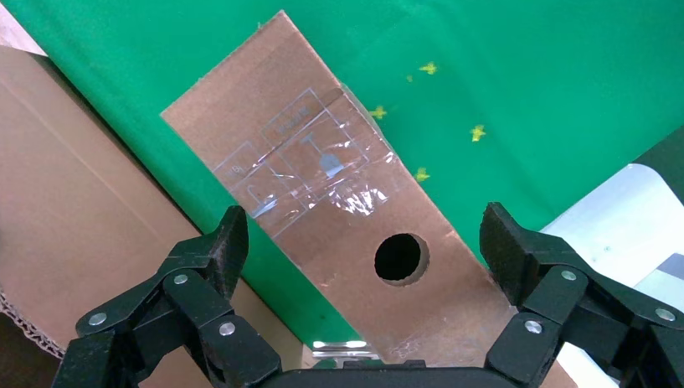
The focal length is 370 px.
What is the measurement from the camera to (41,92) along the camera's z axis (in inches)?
11.40

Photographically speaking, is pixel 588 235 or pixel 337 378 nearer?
pixel 337 378

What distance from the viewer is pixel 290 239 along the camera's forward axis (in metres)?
0.126

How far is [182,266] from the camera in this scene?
112 mm

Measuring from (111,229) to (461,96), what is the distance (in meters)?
0.304

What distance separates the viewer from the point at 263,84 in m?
0.113

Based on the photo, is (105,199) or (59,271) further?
(105,199)

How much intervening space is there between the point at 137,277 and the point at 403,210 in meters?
0.202

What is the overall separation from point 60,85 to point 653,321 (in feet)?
1.379

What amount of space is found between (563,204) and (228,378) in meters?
0.381

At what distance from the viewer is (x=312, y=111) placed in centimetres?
11.6

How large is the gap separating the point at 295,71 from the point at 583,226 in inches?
26.27

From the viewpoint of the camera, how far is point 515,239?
4.96 inches

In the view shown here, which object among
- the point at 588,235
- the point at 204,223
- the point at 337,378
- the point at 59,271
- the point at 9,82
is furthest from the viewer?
the point at 588,235

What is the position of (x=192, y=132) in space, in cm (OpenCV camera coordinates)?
(-4.7, -1.9, 11.4)

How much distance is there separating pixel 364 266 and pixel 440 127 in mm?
243

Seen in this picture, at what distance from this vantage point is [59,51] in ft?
1.023

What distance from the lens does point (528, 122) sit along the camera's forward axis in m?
0.338

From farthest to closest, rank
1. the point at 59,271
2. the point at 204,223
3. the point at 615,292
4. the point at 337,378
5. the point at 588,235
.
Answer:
the point at 588,235
the point at 204,223
the point at 59,271
the point at 615,292
the point at 337,378

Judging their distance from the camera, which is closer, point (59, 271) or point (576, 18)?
point (59, 271)

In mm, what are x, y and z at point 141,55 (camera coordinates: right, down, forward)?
(-177, -122, 319)

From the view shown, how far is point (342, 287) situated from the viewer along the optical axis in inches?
5.17

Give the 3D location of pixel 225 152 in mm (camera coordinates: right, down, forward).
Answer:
(-37, -13, 116)
